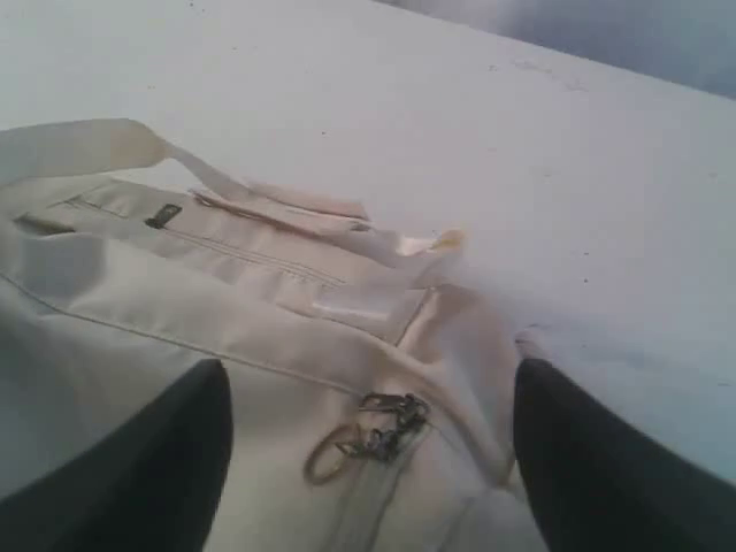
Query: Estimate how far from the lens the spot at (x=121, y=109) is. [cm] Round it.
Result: 53 cm
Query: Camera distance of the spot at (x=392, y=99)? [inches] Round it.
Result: 20 in
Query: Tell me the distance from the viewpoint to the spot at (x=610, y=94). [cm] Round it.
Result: 49 cm
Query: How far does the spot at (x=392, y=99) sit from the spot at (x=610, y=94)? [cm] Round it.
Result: 19 cm
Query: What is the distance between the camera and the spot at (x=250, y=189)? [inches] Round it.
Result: 18 in
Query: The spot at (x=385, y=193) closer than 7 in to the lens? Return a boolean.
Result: false
